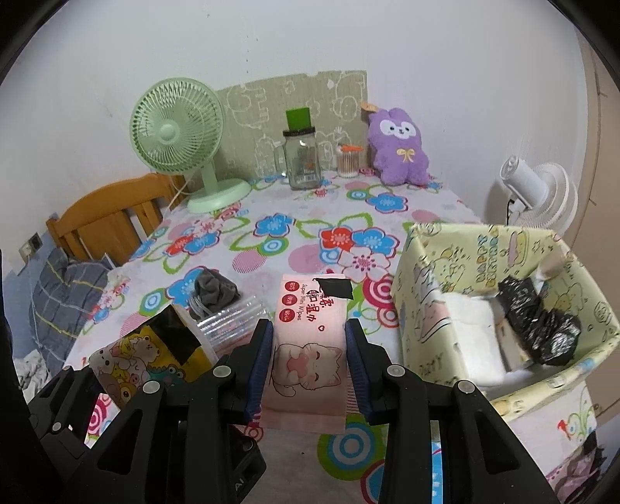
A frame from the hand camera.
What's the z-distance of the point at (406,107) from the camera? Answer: Depth: 50.9 cm.
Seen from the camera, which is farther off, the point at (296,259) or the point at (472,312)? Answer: It would be the point at (296,259).
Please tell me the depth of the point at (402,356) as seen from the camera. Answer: 20.1 cm or so.
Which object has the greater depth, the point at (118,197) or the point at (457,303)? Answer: The farther one is the point at (118,197).
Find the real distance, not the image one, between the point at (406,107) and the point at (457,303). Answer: My estimate is 58.1 cm.
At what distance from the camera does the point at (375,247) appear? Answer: Looks like 33.4 cm.
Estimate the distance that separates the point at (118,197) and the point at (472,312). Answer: Close to 98.6 cm.
